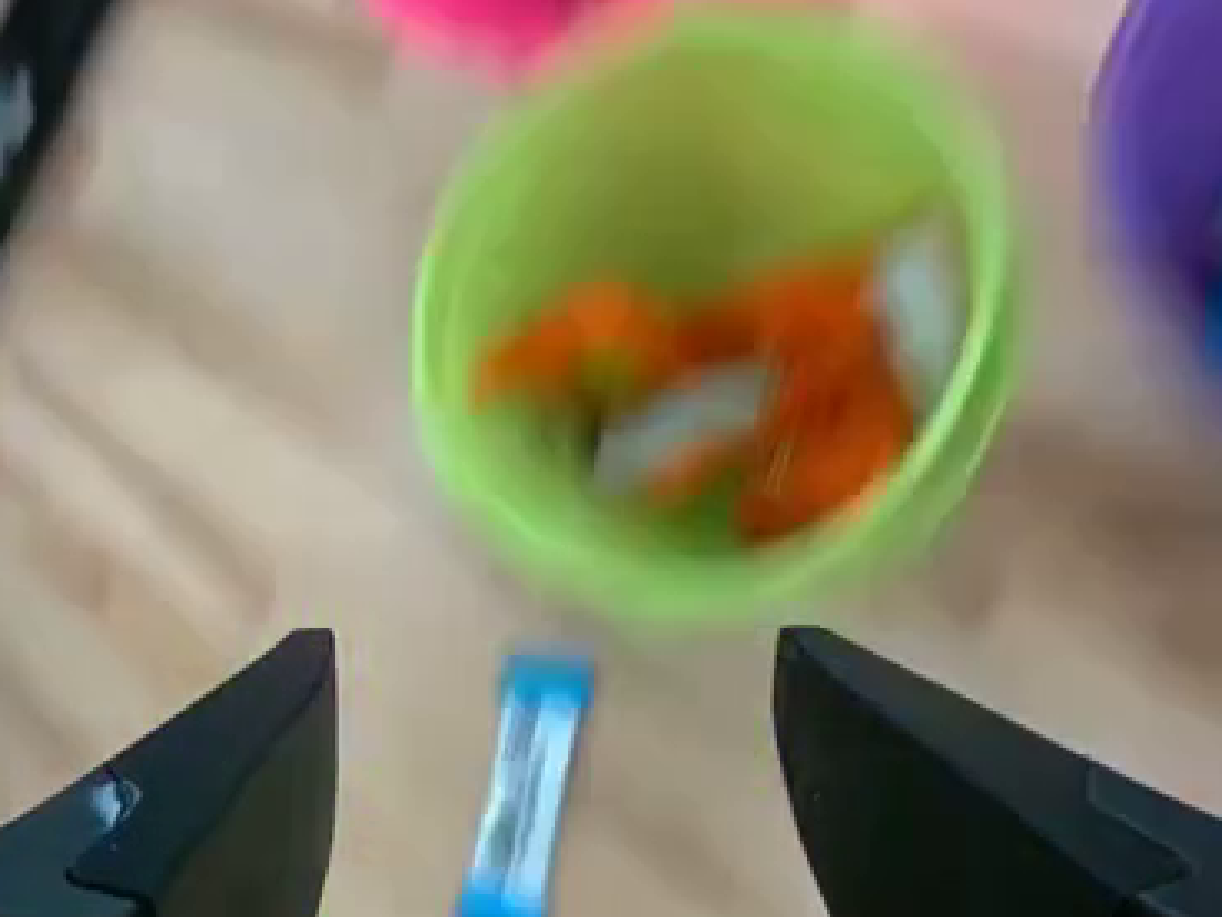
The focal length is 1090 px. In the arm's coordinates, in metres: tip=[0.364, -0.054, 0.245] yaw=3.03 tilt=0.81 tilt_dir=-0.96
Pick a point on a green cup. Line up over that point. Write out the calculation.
Green cup: pixel (742, 141)
Spot straight below the gripper: (1013, 716)
Gap right in the image ≈ -0.043 m
Gap up in the image ≈ 0.158 m
Image right, in the arm's axes = (cos(yaw), sin(yaw)) = (cos(3.03), sin(3.03)) = (-0.994, 0.111)
Image up, in the arm's axes = (-sin(yaw), cos(yaw)) = (-0.111, -0.994)
Move = gap right × image right + gap up × image up = -0.043 × (-0.994, 0.111) + 0.158 × (-0.111, -0.994) = (0.025, -0.162) m
Goal = tip + move = (0.364, -0.054) + (0.025, -0.162) = (0.389, -0.216) m
Length of the move = √(0.025² + (-0.162)²) = 0.164 m
Lined up before the move (within 0.02 m)? 0.164 ≥ 0.02, so no
